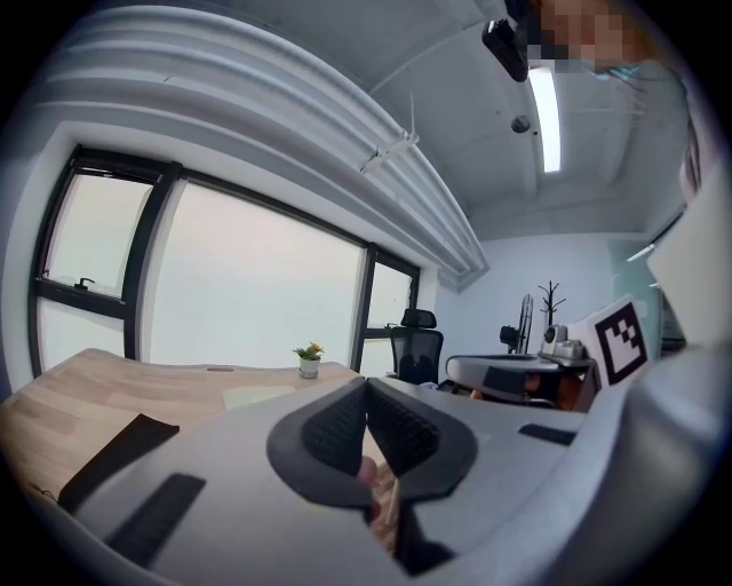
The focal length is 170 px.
Depth reading at the point at (308, 183) in m? About 0.96m
How far off is the point at (486, 205) from whoever took this picture in m? About 2.60m
From this vantage point, how far off is the point at (223, 367) in m? About 0.65m
What distance separates the point at (458, 266) from the camera in m? About 2.61m
how far away is the point at (270, 382) from the camera in this shot
Measure in m. About 0.65m
